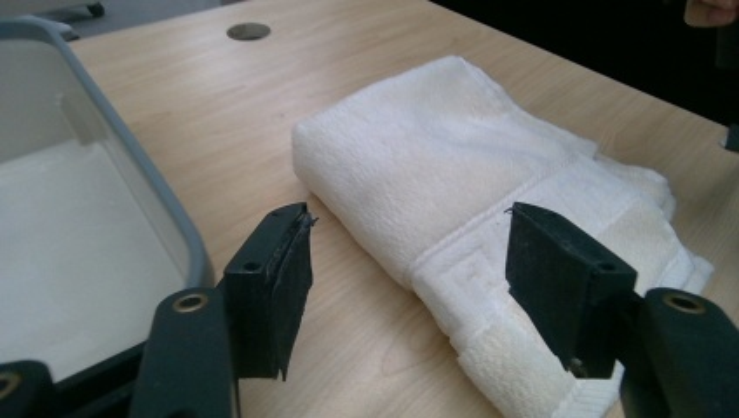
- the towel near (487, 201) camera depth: 19.9 centimetres
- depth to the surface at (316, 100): 34.6 centimetres
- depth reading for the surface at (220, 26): 44.0 centimetres
